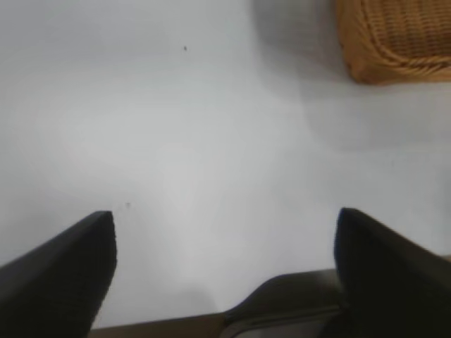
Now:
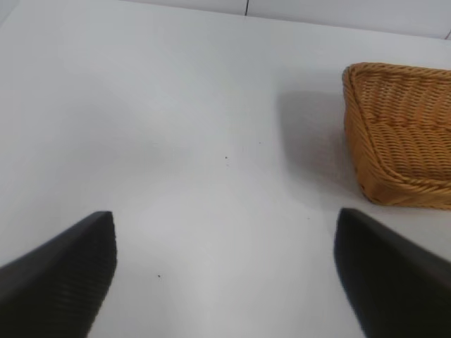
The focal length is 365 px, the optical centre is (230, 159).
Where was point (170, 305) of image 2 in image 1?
[144, 230]
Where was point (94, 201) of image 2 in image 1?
[31, 125]
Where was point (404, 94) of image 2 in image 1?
out of view
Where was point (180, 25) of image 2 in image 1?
out of view
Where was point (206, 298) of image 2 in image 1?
[182, 218]
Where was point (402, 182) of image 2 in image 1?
[399, 65]
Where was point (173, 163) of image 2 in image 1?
[118, 62]
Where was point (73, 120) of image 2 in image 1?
out of view
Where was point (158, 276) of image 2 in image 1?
[128, 203]
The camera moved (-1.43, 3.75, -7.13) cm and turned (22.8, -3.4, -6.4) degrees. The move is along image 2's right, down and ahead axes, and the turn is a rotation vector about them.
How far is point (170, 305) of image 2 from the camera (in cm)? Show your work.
Same point in image 1: (144, 230)
Lens distortion: small
Without the rotation = (144, 230) rotated by (-22.8, 3.4, 6.4) degrees = (137, 389)
Shift in y = 389 - 305 = 84 px
Pixels from centre = 389 - 159 = 230 px
Depth = (focal length · move down - pixels from centre · move ahead) / shift = (365 · 3.75 - 230 · (-7.13)) / 84 = (1368.75 - (-1639.9)) / 84 = 3008.65 / 84 = 35.8 cm
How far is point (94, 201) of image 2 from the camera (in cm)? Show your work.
Same point in image 1: (31, 125)
Lens distortion: small
Without the rotation = (31, 125) rotated by (-22.8, 3.4, 6.4) degrees = (50, 251)
Shift in y = 251 - 201 = 50 px
Pixels from centre = 251 - 159 = 92 px
Depth = (focal length · move down - pixels from centre · move ahead) / shift = (365 · 3.75 - 92 · (-7.13)) / 50 = (1368.75 - (-655.96)) / 50 = 2024.71 / 50 = 40.5 cm
